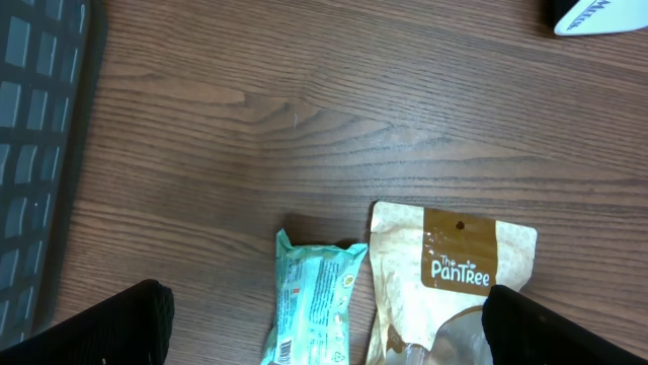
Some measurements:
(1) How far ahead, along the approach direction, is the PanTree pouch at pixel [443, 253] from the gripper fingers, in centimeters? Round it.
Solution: 15 cm
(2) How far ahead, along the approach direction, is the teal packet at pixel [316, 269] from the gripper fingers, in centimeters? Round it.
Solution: 14 cm
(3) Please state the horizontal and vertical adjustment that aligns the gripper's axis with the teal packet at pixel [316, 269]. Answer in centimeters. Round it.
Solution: left: 1 cm and down: 11 cm
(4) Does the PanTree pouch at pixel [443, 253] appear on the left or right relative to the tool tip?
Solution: right
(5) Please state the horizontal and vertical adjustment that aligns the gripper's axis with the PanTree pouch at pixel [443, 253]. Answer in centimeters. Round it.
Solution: right: 10 cm and down: 10 cm
